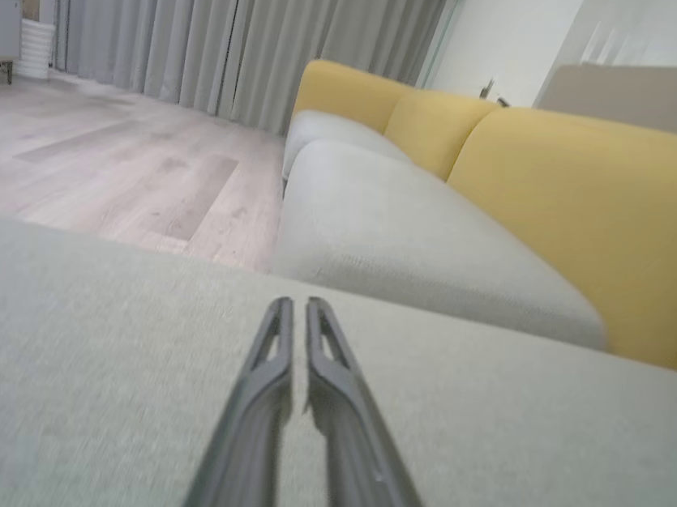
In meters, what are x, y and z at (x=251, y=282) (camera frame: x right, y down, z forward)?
(-0.081, 0.027, 0.362)

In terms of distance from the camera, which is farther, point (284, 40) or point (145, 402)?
point (284, 40)

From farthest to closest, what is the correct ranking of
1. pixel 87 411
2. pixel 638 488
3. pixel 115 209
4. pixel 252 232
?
pixel 252 232, pixel 115 209, pixel 638 488, pixel 87 411

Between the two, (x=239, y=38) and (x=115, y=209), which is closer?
(x=115, y=209)

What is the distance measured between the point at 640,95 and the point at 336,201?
3.610 feet

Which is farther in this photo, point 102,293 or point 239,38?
point 239,38

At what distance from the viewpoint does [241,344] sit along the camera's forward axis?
260 mm

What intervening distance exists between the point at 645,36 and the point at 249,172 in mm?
1761

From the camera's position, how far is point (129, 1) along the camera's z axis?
295.7 cm

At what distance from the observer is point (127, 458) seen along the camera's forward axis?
0.16 metres

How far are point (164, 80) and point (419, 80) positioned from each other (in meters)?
2.10

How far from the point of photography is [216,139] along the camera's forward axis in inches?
100.46

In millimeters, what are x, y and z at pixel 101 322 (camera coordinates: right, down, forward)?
(-152, 44, 237)

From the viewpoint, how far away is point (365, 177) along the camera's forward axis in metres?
1.00

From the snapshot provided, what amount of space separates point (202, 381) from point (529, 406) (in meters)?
0.24

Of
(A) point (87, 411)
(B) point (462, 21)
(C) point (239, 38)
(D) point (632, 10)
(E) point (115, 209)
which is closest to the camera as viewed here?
(A) point (87, 411)

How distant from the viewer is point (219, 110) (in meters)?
3.35

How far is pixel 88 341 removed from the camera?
21.9 cm

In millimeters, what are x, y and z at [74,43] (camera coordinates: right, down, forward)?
(-2092, -1688, 2998)

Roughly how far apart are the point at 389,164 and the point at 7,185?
119.1 centimetres

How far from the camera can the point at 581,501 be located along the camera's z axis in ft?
0.75

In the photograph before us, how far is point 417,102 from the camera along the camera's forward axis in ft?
7.38

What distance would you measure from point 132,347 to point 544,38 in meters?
2.12
